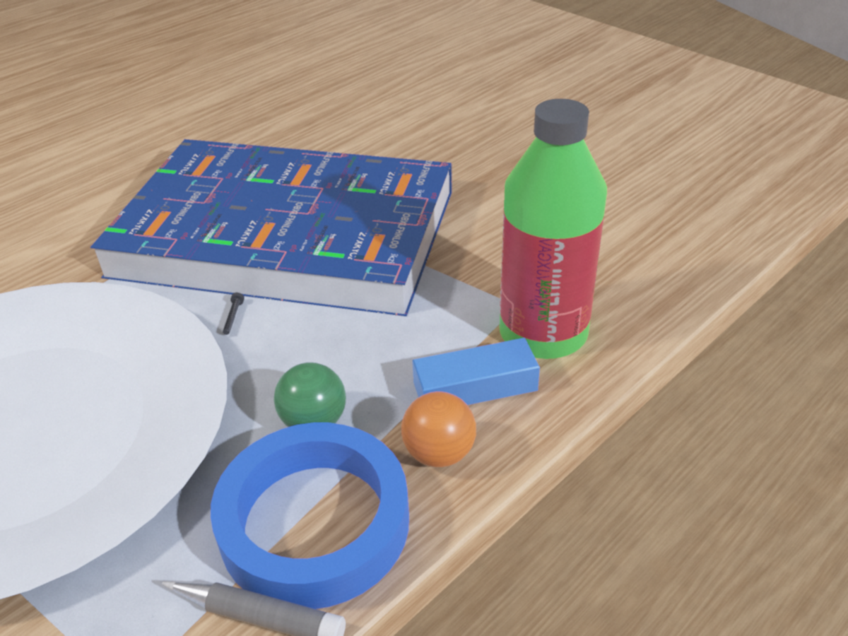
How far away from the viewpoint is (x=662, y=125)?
78.1 cm

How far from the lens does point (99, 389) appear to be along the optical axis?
53.7 centimetres

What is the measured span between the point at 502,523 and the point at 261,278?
0.25m

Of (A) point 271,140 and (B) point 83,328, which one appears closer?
(B) point 83,328

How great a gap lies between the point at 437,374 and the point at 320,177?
0.783 ft

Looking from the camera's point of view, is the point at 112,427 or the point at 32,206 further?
the point at 32,206

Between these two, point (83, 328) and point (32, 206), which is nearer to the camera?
point (83, 328)

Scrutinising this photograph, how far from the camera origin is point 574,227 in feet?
1.59

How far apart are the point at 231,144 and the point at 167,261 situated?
158 millimetres

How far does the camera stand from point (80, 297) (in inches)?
23.28

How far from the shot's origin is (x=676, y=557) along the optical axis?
1.48 meters

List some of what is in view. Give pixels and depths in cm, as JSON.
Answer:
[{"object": "bottle", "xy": [552, 234], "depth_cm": 48.6}, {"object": "bolt", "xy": [236, 302], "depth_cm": 59.4}]

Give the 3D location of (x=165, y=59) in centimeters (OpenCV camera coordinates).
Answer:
(-28.6, -28.5, 92.6)

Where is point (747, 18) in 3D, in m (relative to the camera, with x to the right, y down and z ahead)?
(1.259, -1.168, 3.269)

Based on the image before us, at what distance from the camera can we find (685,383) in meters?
1.80

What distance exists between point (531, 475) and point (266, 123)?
479mm

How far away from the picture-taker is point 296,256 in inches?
23.46

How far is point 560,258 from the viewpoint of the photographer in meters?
0.50
